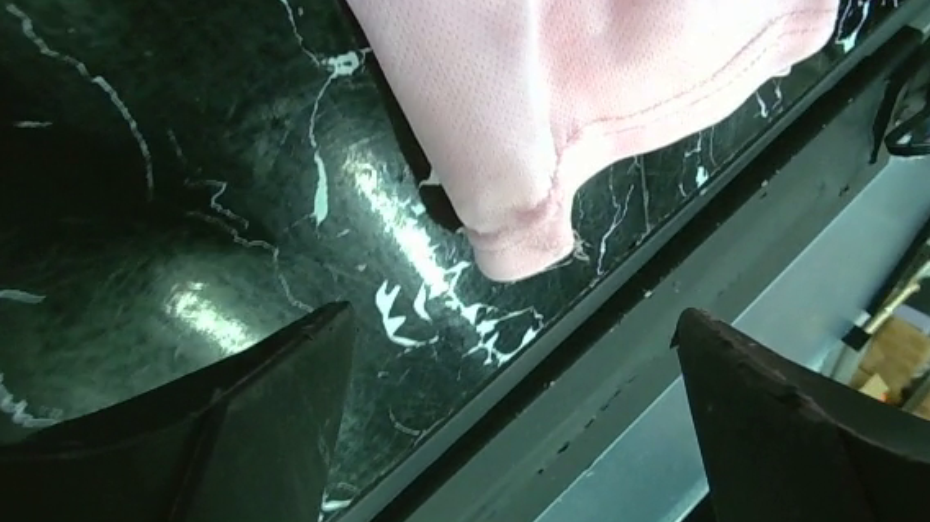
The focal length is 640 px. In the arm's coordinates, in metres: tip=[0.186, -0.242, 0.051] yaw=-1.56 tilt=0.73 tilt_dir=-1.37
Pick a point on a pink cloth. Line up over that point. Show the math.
Pink cloth: at (573, 0)
Spot straight below the gripper: (415, 225)
Offset right in the picture ≈ 0.043 m
Offset up in the picture ≈ 0.055 m
Picture right, in the arm's axes = (cos(yaw), sin(yaw)) = (cos(-1.56), sin(-1.56)) = (0.011, -1.000)
Picture up, in the arm's axes = (-sin(yaw), cos(yaw)) = (1.000, 0.011)
Move = offset right * picture right + offset up * picture up = 0.043 * (0.011, -1.000) + 0.055 * (1.000, 0.011) = (0.055, -0.042) m
New position = tip + move = (0.186, -0.242) + (0.055, -0.042) = (0.241, -0.284) m
Distance to move = sqrt(0.055^2 + (-0.042)^2) = 0.069 m
Lined up before the move (within 0.02 m)? 0.069 >= 0.02, so no
